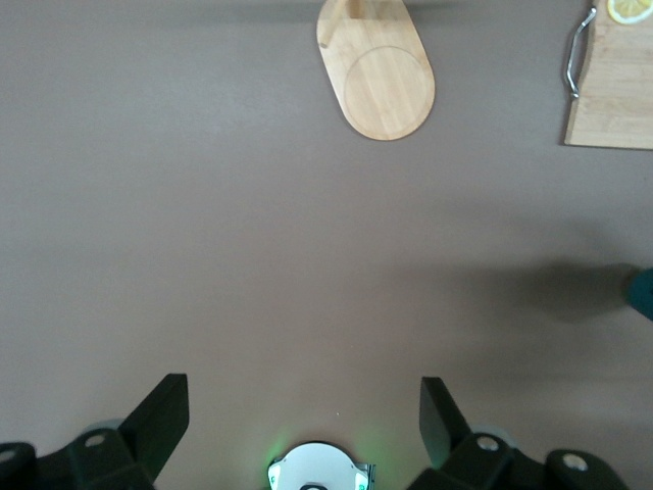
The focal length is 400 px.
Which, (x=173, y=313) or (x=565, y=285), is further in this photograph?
(x=173, y=313)

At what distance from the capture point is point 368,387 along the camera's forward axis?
69.7 centimetres

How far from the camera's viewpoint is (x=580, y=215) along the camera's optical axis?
0.601 m

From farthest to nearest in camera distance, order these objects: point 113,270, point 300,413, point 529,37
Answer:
1. point 300,413
2. point 113,270
3. point 529,37

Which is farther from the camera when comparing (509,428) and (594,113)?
(509,428)

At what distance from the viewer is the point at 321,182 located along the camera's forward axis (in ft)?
2.009

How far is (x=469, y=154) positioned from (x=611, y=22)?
0.237 meters

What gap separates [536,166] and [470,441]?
1.897ft

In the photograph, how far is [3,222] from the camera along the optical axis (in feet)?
2.162

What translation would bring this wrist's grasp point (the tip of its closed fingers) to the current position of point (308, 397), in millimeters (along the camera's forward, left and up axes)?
(546, 28, -205)

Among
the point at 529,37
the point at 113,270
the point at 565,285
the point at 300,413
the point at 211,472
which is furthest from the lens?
the point at 211,472

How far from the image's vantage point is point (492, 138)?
22.86 inches

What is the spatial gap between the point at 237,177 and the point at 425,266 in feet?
1.087

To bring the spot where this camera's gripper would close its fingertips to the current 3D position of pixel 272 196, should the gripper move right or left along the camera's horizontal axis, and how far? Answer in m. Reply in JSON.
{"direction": "left", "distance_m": 0.079}

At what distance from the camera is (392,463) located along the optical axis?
2.415 ft

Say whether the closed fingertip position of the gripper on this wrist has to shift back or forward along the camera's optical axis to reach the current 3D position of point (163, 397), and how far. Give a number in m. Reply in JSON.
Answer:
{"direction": "back", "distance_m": 0.035}

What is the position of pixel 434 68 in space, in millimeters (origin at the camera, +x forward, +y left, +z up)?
(562, -149, 258)

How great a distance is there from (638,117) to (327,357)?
589mm

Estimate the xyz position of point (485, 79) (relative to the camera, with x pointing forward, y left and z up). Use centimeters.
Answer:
(56.1, -22.2, 24.3)

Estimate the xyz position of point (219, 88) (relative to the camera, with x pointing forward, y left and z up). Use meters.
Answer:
(0.587, 0.164, 0.240)

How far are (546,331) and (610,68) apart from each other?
399mm

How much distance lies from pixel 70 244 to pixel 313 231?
414 millimetres

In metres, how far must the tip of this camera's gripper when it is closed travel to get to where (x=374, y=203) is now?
0.477

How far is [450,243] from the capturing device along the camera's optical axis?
2.048 ft

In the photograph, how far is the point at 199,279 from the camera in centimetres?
66.5

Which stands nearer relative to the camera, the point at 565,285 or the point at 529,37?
the point at 529,37

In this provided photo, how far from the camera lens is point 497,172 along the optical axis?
23.32 inches
